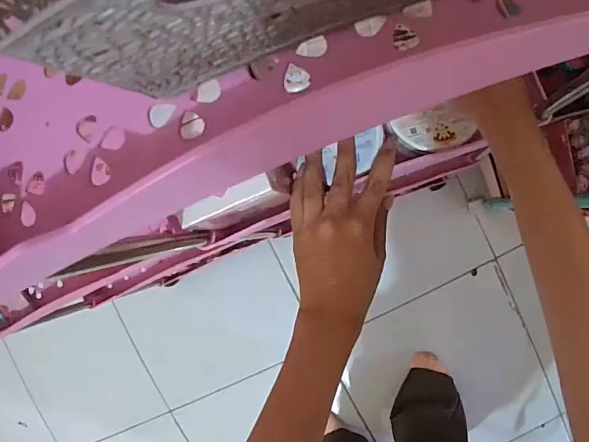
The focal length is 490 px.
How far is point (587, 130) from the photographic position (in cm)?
50.1

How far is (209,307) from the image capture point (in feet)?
4.345

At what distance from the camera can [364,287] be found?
32.7 centimetres

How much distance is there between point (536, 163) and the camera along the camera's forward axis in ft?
0.777

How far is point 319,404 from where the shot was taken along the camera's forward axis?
0.300 m

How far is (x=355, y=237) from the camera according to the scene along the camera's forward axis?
0.332 metres

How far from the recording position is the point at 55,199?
5.93 inches
